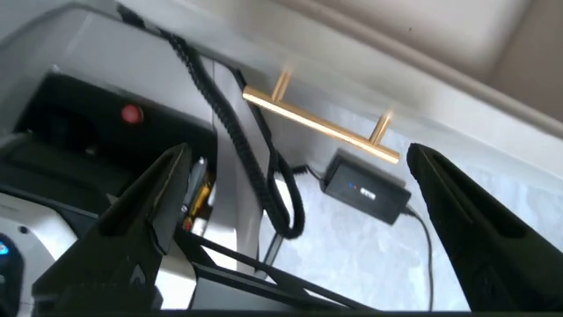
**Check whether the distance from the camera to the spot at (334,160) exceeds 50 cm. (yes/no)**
Yes.

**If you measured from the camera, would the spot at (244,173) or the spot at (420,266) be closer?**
spot at (244,173)

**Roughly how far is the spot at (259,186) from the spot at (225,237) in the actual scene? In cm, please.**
11.2

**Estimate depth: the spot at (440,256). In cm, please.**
84.4

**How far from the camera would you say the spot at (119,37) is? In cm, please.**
43.9

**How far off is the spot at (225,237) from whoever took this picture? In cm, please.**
49.9

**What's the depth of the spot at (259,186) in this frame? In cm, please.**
47.9

